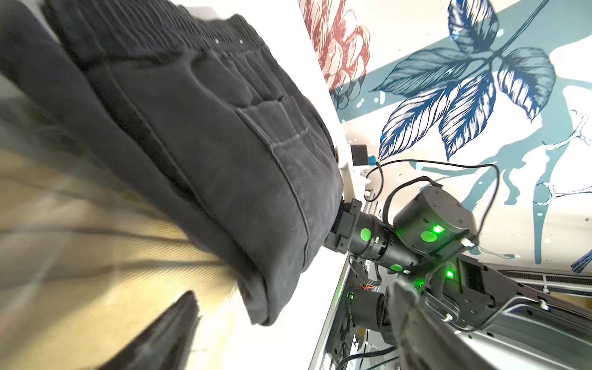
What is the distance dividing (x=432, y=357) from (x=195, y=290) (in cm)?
12.3

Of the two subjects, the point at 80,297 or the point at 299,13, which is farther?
the point at 299,13

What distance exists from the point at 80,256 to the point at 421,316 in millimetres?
149

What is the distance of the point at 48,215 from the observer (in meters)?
0.10

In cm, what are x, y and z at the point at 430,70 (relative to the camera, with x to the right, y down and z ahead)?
(28.0, -21.3, 42.8)

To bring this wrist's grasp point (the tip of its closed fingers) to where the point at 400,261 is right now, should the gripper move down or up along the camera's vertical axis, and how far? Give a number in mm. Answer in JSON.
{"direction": "down", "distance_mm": 48}

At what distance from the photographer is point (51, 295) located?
0.288 feet

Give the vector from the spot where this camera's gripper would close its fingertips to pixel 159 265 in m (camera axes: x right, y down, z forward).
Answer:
(-0.076, -0.006, 0.021)

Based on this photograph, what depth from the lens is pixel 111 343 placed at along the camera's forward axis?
0.10m

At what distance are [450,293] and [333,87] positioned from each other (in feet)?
1.52

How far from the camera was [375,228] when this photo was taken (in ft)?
0.90

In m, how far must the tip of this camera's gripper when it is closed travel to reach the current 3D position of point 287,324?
0.24

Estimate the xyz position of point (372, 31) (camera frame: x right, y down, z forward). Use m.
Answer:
(0.164, -0.296, 0.441)

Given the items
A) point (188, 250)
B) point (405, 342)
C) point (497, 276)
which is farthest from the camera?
point (497, 276)

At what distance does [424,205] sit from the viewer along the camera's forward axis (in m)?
0.23

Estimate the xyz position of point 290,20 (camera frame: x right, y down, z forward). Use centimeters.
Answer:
(-0.8, -28.9, 40.0)

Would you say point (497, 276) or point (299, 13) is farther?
point (299, 13)

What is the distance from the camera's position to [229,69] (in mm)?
190

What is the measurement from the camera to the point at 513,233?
0.51 metres

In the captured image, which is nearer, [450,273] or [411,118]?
[450,273]

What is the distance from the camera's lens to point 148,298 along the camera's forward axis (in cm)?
10.9

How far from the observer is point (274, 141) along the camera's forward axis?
169 millimetres

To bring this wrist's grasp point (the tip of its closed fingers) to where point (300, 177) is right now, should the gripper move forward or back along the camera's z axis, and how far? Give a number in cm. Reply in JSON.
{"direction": "forward", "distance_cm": 7.8}

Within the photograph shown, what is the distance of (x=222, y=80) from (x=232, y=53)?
0.07 metres

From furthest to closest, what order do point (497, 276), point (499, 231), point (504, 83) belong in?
1. point (499, 231)
2. point (504, 83)
3. point (497, 276)

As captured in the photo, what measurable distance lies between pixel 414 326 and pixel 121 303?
5.23 inches
